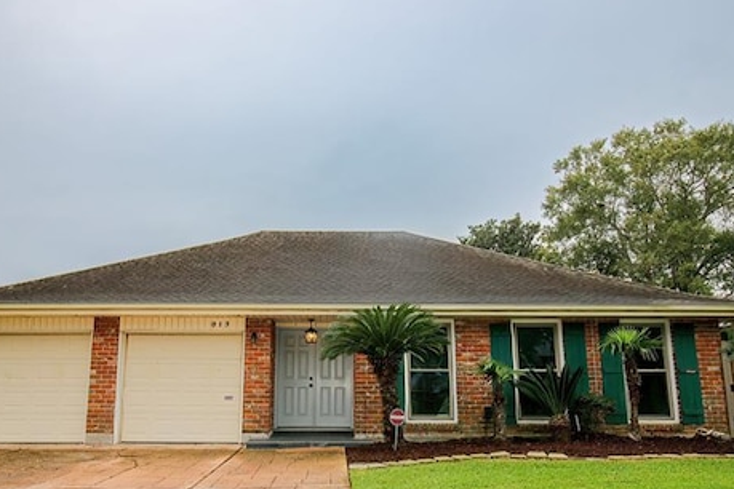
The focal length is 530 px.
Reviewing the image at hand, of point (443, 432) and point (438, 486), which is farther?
point (443, 432)

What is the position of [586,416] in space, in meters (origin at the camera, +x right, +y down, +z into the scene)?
(3.83, 3.04, 9.36)

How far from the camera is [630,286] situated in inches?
449

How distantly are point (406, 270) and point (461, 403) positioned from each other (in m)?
3.40

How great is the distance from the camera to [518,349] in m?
10.2

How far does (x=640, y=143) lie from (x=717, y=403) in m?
19.4

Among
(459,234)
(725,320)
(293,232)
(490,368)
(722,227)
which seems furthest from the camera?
(459,234)

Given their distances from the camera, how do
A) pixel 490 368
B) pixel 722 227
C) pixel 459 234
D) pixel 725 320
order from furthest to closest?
pixel 459 234 → pixel 722 227 → pixel 725 320 → pixel 490 368

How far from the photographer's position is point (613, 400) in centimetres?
979

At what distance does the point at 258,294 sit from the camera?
10.3m

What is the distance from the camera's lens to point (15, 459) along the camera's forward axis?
8044 mm

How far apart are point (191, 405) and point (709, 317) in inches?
388

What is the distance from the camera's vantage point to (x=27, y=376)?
9746 mm

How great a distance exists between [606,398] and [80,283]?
10.5 meters

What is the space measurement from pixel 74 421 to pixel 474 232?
2392 centimetres

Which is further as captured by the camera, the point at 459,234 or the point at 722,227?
the point at 459,234

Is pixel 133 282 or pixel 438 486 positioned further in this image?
pixel 133 282

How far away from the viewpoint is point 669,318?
33.5 ft

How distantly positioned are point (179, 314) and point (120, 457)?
2.71m

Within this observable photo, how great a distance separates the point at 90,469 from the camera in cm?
727

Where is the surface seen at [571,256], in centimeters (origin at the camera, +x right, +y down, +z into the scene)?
(1006, 64, 2666)

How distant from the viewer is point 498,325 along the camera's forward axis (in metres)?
10.2

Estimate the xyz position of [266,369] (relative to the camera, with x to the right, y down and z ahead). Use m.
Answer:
(-1.93, 2.40, 9.82)
